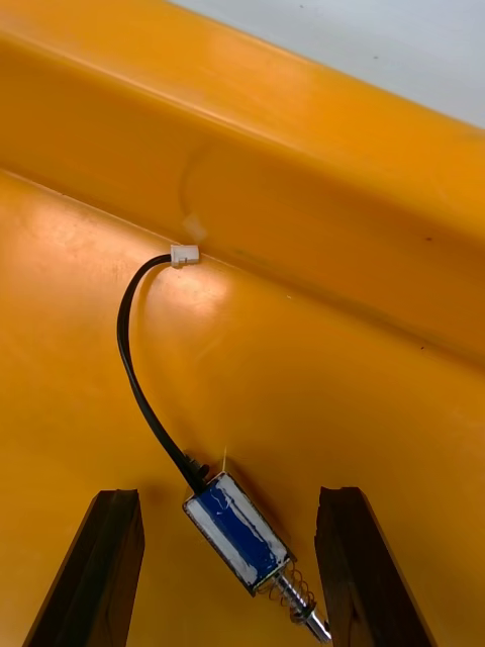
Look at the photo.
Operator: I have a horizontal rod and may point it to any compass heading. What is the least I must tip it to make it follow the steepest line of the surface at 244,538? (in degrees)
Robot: 2°.
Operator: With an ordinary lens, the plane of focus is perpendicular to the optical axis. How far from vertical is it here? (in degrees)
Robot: 85°.
